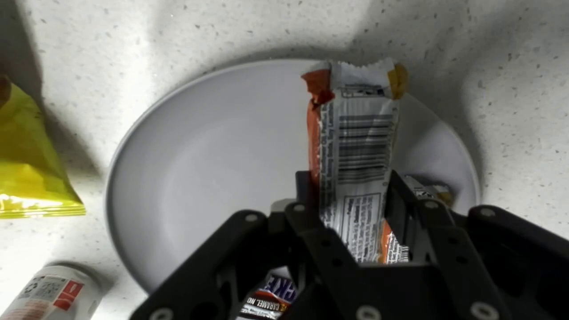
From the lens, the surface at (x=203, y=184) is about 23.0 cm away.
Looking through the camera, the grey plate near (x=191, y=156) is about 21.8 cm away.
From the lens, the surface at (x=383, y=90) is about 13.7 cm away.
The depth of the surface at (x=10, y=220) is 25.1 cm.
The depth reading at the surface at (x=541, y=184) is 23.2 cm.
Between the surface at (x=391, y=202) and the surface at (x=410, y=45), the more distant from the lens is the surface at (x=410, y=45).
